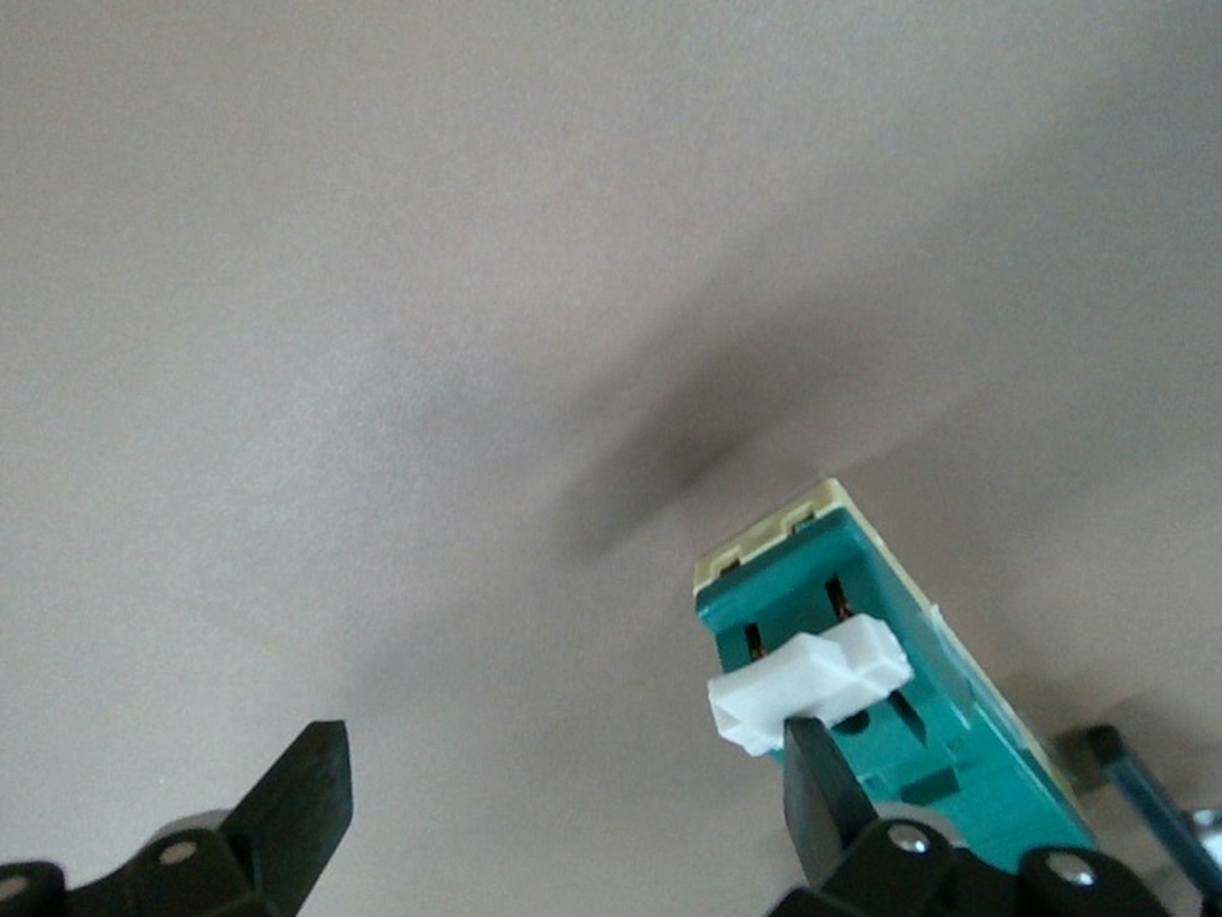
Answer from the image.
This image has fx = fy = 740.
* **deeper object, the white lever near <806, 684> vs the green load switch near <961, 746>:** The green load switch.
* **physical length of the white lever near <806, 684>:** 4.2 cm.
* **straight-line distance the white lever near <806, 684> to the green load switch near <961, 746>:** 5.3 cm.
